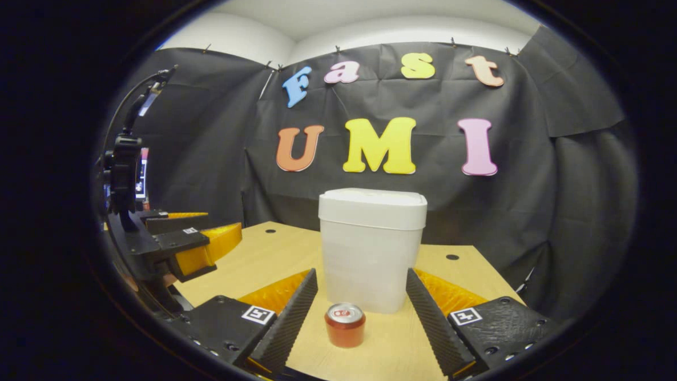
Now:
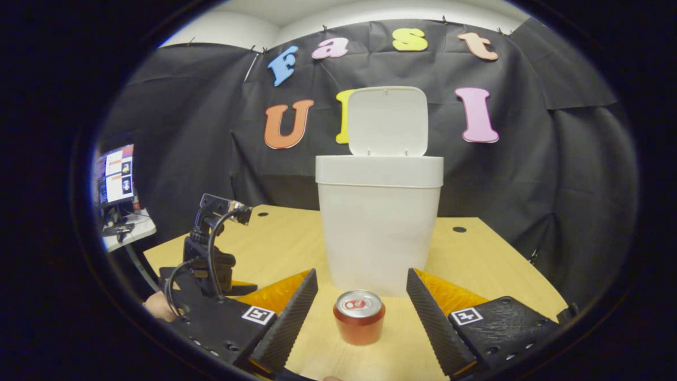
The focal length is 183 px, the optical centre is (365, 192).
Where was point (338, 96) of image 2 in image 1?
[347, 125]
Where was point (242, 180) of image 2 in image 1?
[252, 196]
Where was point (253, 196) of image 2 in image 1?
[262, 212]
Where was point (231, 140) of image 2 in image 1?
[244, 157]
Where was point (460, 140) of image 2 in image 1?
[459, 173]
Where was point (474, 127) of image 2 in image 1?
[473, 160]
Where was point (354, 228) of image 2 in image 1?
[348, 258]
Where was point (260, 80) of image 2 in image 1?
[274, 99]
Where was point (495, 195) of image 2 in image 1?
[491, 225]
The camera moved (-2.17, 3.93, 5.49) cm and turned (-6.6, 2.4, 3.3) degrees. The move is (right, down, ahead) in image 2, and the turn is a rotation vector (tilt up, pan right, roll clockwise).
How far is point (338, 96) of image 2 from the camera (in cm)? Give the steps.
Match in image 1: (347, 125)
Lens distortion: too large to triangulate
Estimated depth: about 76.6 cm
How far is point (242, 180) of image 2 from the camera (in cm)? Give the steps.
Match in image 1: (252, 196)
Lens distortion: too large to triangulate
Estimated depth: about 93.0 cm
